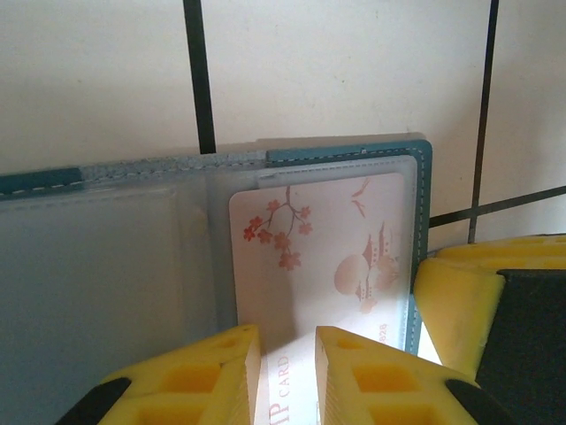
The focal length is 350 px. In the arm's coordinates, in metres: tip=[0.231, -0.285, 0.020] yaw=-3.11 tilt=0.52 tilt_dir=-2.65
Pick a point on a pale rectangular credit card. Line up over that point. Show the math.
Pale rectangular credit card: pixel (327, 257)
Spot straight below the gripper: (272, 325)
Error right in the picture ≈ 0.019 m
Error up in the picture ≈ 0.018 m
Picture right, in the arm's axes = (cos(yaw), sin(yaw)) = (cos(-3.11), sin(-3.11)) = (-1.000, -0.032)
Picture up, in the arm's axes = (-sin(yaw), cos(yaw)) = (0.032, -1.000)
Move = error right × picture right + error up × picture up = 0.019 × (-1.000, -0.032) + 0.018 × (0.032, -1.000) = (-0.018, -0.019) m
New position = tip + move = (0.231, -0.285) + (-0.018, -0.019) = (0.213, -0.304) m
Length of the move = √((-0.018)² + (-0.019)²) = 0.026 m
Lined up before moving (within 0.02 m)? 0.026 ≥ 0.02, so no
